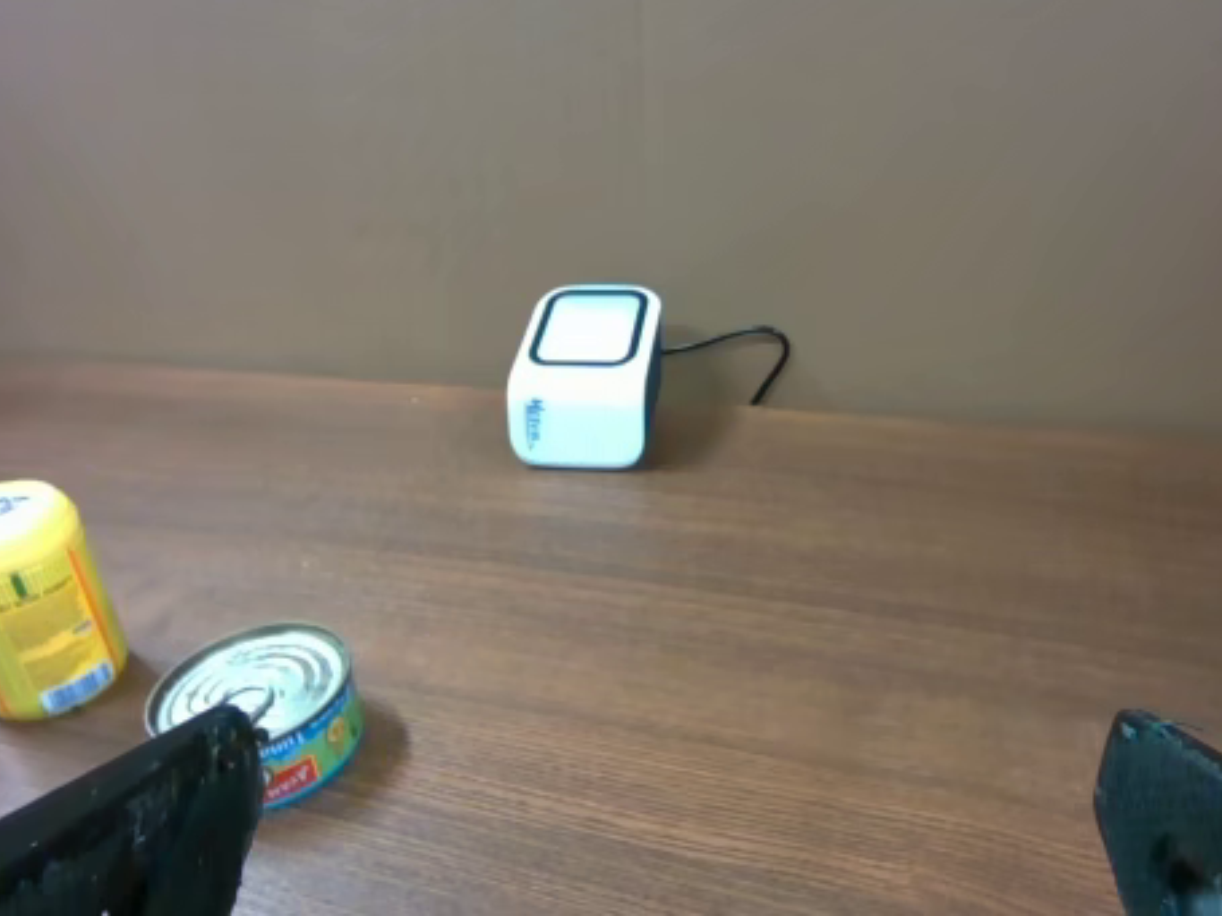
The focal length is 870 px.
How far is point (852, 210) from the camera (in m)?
0.585
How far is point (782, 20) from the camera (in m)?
0.545
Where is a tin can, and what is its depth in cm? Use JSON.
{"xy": [272, 672], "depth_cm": 34.5}
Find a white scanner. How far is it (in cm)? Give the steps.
Location: (584, 377)
Edges: (511, 377), (659, 377)
Apparent size = 659 - 511 = 148 px
True size ~ 9.4 cm
Distance = focal length * true size / apparent size = 870 * 9.4 / 148 = 55.3 cm
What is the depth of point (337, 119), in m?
0.650
